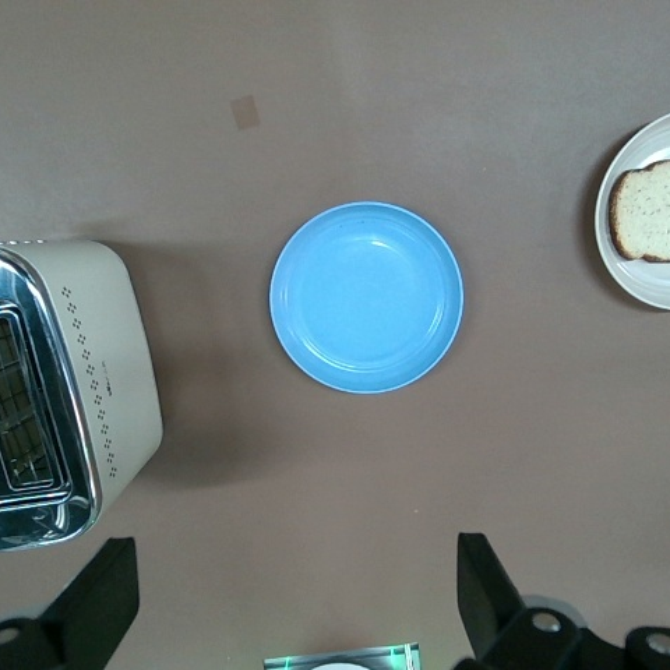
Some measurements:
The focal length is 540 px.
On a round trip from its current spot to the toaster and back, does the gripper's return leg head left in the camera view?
No.
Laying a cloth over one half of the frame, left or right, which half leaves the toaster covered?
Left.
